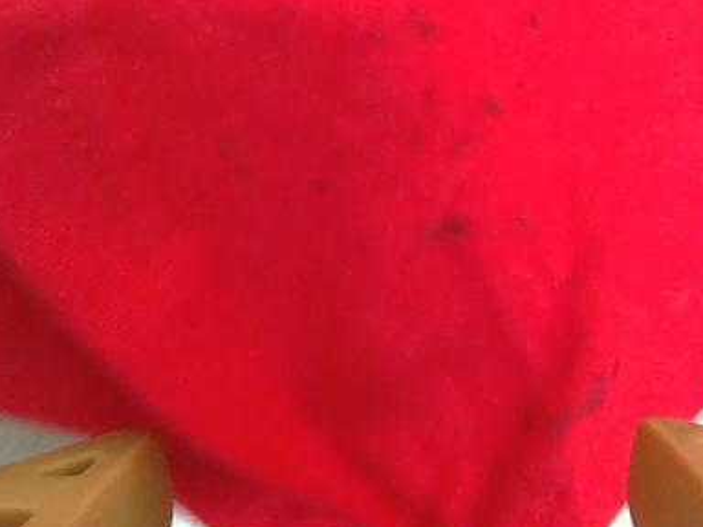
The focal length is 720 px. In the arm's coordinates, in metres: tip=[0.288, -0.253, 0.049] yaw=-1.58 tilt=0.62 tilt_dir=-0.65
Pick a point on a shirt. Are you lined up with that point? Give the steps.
Shirt: at (396, 127)
Going straight down, the gripper lands at: (331, 408)
Offset right in the image ~ 0.011 m
Offset up in the image ~ 0.047 m
Image right, in the arm's axes = (cos(yaw), sin(yaw)) = (cos(-1.58), sin(-1.58)) = (-0.009, -1.000)
Image up, in the arm's axes = (-sin(yaw), cos(yaw)) = (1.000, -0.009)
Move = offset right * image right + offset up * image up = 0.011 * (-0.009, -1.000) + 0.047 * (1.000, -0.009) = (0.047, -0.011) m
Goal = tip + move = (0.288, -0.253) + (0.047, -0.011) = (0.335, -0.264) m
Length of the move = sqrt(0.047**2 + (-0.011)**2) = 0.048 m
Lined up (within 0.02 m)? 0.048 >= 0.02, so no
